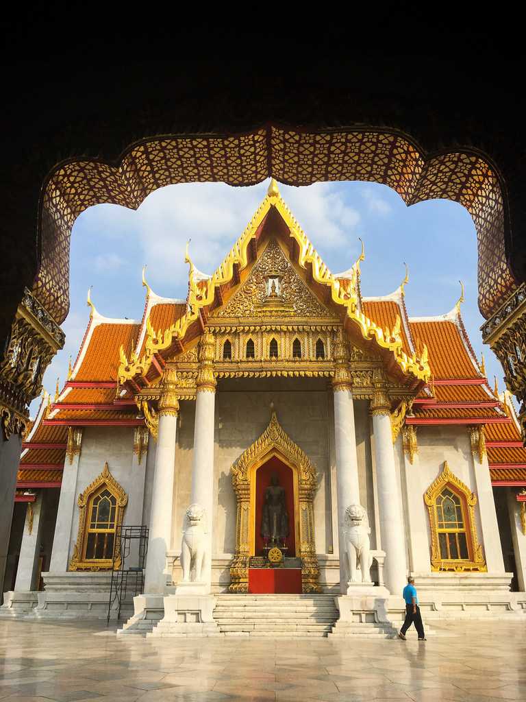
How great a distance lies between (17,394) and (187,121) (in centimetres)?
222

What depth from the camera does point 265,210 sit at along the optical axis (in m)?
12.9

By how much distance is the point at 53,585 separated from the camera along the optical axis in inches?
548

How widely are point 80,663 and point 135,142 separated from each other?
557 centimetres

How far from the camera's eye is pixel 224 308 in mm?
12938

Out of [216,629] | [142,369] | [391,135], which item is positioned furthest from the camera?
[142,369]

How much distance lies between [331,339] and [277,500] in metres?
3.93

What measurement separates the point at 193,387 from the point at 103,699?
27.0 feet

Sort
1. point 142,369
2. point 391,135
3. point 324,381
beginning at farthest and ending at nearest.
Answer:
point 324,381 → point 142,369 → point 391,135

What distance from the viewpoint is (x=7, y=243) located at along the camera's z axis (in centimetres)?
375

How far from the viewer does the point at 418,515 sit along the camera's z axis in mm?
14039

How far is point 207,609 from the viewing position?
33.2 ft

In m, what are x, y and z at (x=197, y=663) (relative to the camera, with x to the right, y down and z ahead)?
(-0.73, 3.47, 6.56)

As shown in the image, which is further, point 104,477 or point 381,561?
point 104,477

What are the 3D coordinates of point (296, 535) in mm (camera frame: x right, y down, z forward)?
(744, 4136, 13250)

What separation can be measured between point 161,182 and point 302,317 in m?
8.11

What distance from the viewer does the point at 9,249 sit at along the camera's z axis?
376 cm

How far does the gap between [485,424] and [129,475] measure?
30.3ft

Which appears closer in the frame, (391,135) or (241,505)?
(391,135)

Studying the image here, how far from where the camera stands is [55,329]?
4.56m

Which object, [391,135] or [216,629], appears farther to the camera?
[216,629]

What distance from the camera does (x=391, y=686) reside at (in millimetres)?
5152

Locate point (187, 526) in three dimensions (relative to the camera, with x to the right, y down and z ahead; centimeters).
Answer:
(-137, 316, 1067)
